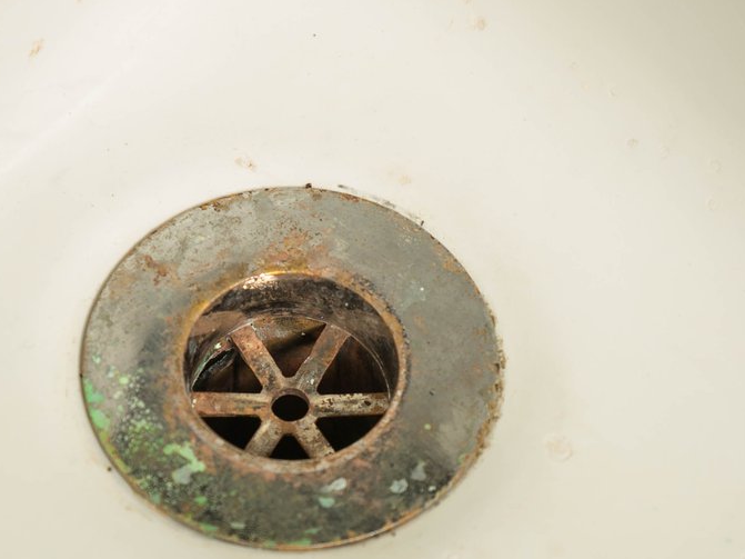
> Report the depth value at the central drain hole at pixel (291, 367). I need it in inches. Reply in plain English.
The z-distance from the camera to the central drain hole at pixel (291, 367) is 11.3 inches.
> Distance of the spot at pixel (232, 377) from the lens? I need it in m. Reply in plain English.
The camera sees the spot at pixel (232, 377) at a depth of 0.288 meters.
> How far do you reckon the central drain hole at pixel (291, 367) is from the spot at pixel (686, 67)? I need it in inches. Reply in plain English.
The direct distance between the central drain hole at pixel (291, 367) and the spot at pixel (686, 67) works out to 3.7 inches.
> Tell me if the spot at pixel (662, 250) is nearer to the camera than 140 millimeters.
No
